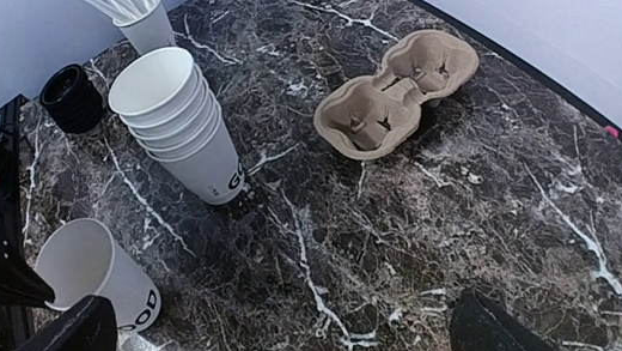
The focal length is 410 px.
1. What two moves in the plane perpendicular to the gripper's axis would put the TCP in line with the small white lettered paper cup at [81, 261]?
Left by 19.2 centimeters, down by 18.6 centimeters.
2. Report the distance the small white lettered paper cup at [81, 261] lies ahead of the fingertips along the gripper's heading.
18.8 centimeters.
